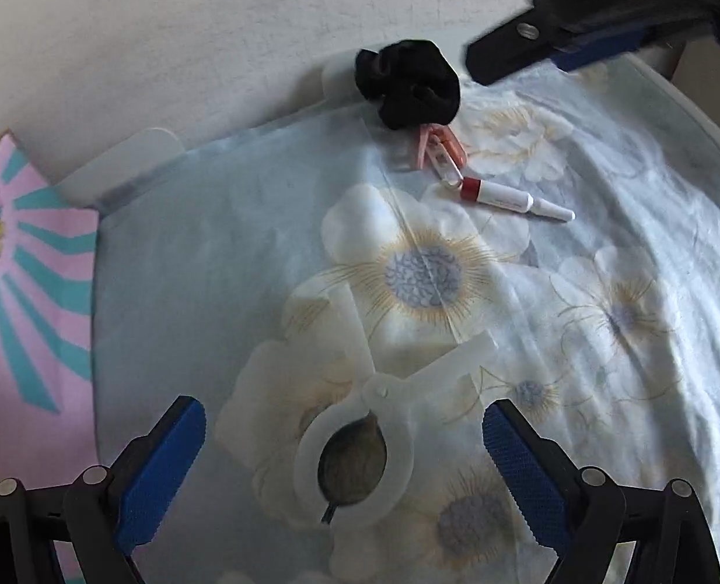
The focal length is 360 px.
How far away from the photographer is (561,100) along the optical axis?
0.796 ft

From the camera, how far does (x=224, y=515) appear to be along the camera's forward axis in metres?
0.143

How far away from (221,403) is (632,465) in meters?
0.226

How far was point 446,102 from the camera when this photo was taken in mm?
201

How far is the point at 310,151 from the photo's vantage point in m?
0.225

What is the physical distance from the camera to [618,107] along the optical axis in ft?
0.749

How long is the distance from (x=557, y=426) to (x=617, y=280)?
0.336ft

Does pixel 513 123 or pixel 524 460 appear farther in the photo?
pixel 513 123

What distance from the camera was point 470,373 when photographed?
0.162 meters

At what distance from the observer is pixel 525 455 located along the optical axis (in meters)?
0.083

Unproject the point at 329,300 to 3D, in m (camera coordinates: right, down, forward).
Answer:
(-0.016, 0.004, 0.193)

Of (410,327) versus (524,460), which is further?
(410,327)

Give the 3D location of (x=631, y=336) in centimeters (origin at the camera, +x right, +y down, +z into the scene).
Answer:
(16.1, 2.3, 16.6)

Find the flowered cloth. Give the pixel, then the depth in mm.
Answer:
(636, 306), 174 mm

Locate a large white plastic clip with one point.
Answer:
(374, 411)

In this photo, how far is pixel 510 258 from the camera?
0.193m

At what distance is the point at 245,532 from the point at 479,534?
4.39 inches

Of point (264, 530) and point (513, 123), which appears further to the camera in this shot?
point (513, 123)

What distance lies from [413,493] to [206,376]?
123mm
